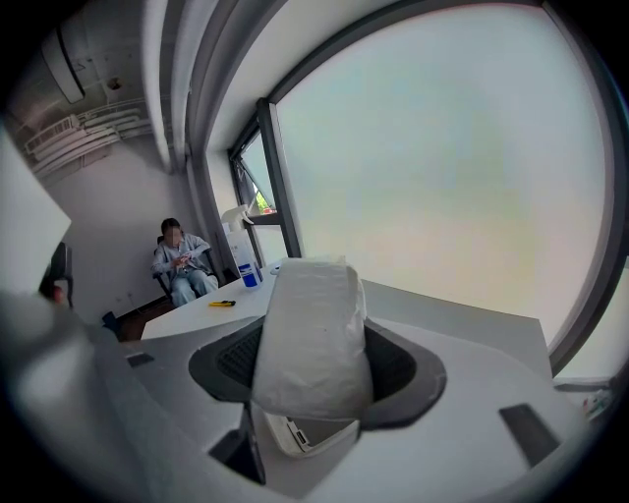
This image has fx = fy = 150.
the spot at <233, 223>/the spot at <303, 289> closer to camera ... the spot at <303, 289>
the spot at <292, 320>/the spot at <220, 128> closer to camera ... the spot at <292, 320>
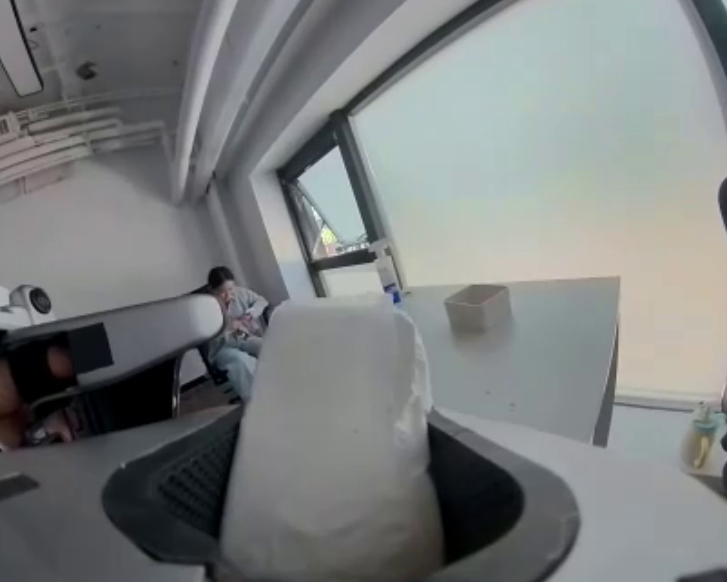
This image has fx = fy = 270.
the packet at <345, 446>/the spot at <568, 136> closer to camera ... the packet at <345, 446>
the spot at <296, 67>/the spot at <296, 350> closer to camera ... the spot at <296, 350>
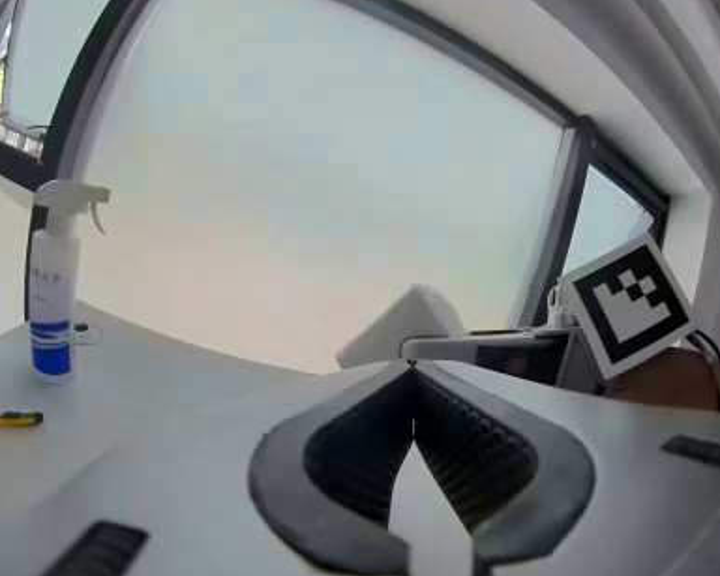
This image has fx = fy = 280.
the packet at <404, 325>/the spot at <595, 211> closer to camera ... the packet at <404, 325>
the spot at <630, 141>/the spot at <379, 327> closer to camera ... the spot at <379, 327>
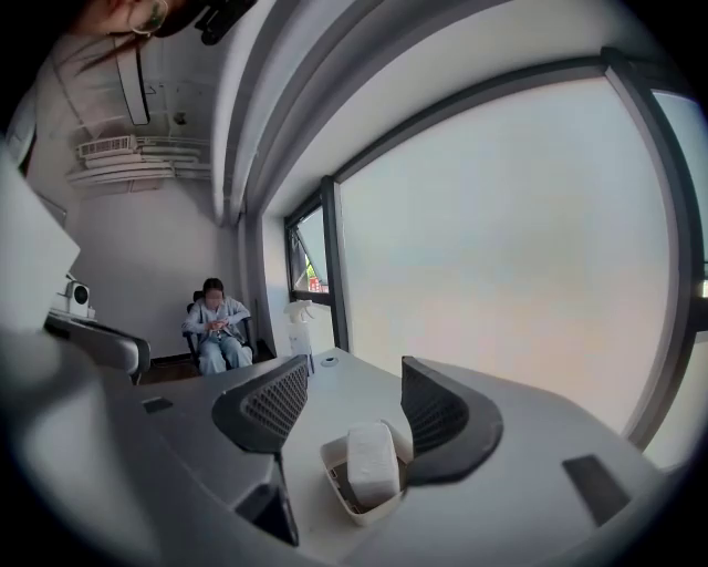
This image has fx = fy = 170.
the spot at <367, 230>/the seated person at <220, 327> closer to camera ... the spot at <367, 230>
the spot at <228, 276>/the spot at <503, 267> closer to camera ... the spot at <503, 267>
